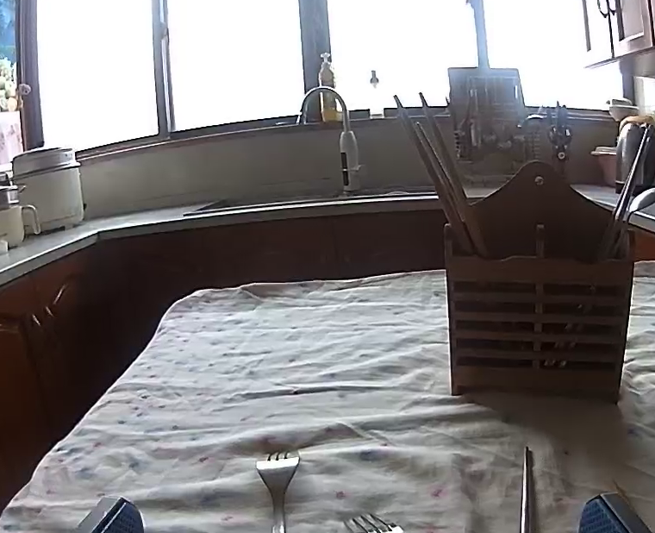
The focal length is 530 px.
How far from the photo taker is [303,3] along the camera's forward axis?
6.710 feet

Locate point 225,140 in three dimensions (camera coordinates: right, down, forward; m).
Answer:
(-0.398, -0.499, 2.022)

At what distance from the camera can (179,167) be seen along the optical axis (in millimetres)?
2061

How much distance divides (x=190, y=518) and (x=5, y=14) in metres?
2.536

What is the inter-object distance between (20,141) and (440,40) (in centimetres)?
188.7

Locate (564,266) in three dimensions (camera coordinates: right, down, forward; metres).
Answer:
(0.175, -0.004, 0.369)

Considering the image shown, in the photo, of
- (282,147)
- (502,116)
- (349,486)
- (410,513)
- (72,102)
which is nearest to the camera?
(410,513)

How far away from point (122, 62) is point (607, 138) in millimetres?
2041

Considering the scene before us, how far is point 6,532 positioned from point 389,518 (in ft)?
0.816

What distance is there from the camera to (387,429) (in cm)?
37.2

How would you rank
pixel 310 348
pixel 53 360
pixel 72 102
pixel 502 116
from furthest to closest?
pixel 72 102 > pixel 502 116 > pixel 53 360 > pixel 310 348

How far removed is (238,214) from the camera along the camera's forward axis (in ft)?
4.804

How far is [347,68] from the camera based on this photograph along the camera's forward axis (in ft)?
6.834

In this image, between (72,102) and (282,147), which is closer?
(282,147)

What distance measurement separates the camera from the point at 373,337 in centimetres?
55.8

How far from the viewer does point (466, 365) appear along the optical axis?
41.3cm

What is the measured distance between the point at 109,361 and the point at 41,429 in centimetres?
41.9

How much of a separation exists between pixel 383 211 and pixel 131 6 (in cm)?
161.2

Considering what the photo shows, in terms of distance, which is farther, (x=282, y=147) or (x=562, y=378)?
(x=282, y=147)

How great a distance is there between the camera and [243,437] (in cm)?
37.4

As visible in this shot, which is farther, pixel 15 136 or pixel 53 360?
pixel 15 136

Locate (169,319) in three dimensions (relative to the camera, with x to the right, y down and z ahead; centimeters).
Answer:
(-21.3, 6.7, 69.1)

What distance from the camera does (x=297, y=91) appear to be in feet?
7.022
